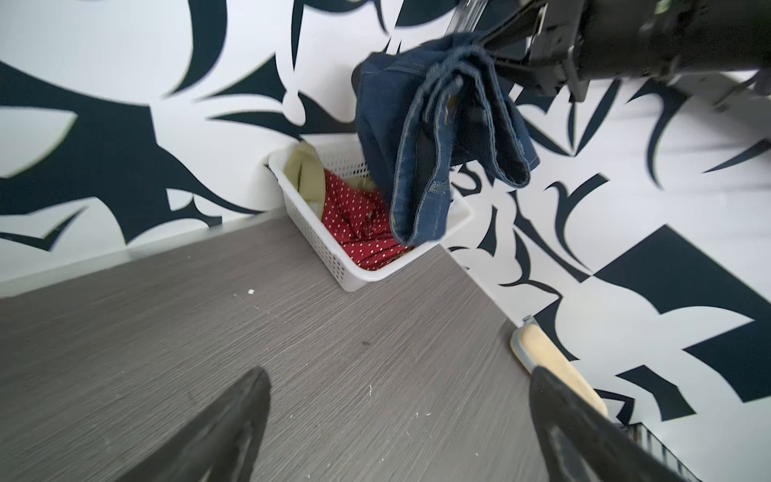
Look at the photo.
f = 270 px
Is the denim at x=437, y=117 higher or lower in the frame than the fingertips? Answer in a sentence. The denim at x=437, y=117 is higher in the frame.
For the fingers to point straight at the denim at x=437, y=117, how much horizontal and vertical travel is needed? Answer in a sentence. 4.3 centimeters right and 6.4 centimeters up should do it.
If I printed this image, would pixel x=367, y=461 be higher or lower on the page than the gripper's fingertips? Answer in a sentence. Pixel x=367, y=461 is lower in the image.
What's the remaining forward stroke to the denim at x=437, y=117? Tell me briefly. Still 20.2 centimeters.
